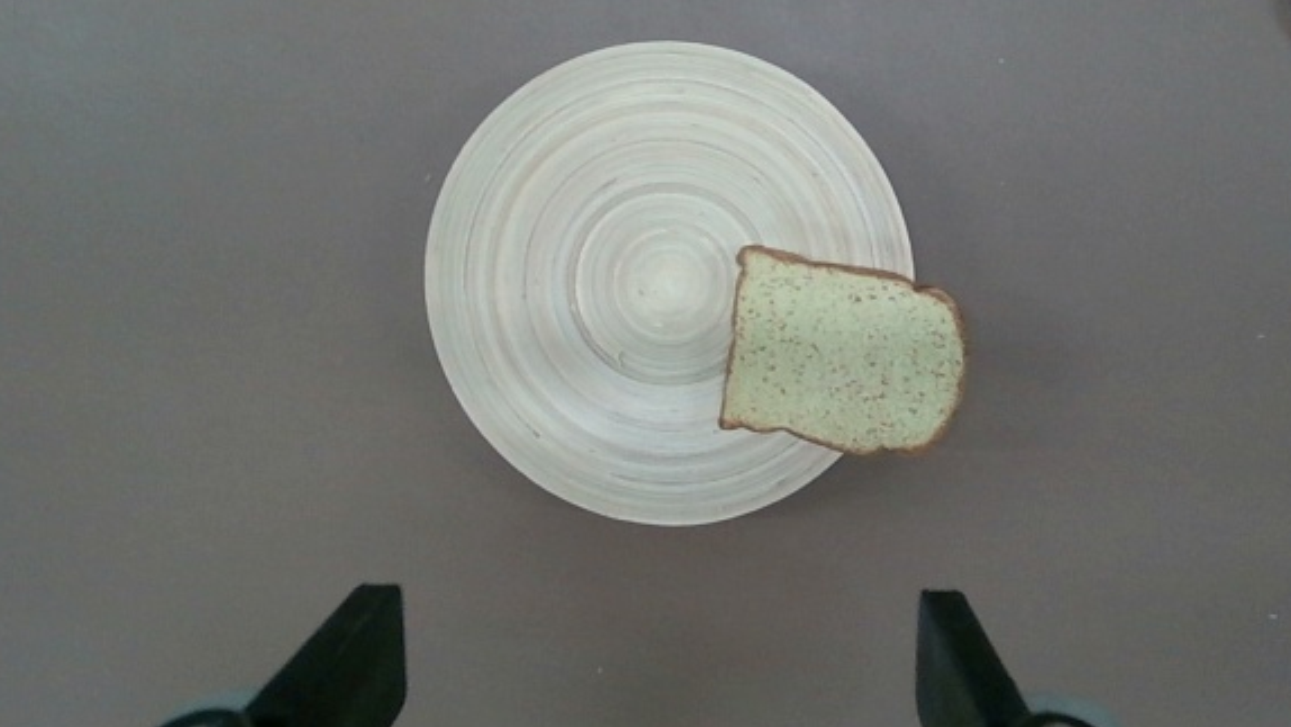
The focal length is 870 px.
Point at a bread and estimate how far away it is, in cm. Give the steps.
Position in the image: (844, 356)
Opposite edges: (734, 335), (961, 380)
Apparent size = √((961 − 734)² + (380 − 335)²) = 231 px
Physical size ≈ 13.8 cm
Distance from the camera = focal length × physical size ÷ apparent size = 870 × 13.8 ÷ 231 = 52.0 cm
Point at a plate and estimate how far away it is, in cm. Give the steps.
Position in the image: (594, 212)
Opposite edges: (567, 501), (748, 57)
Apparent size = √((748 − 567)² + (501 − 57)²) = 479 px
Physical size ≈ 30.3 cm
Distance from the camera = focal length × physical size ÷ apparent size = 870 × 30.3 ÷ 479 = 55.0 cm
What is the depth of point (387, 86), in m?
0.561
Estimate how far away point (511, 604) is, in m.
0.607
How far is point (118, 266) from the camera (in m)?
0.587
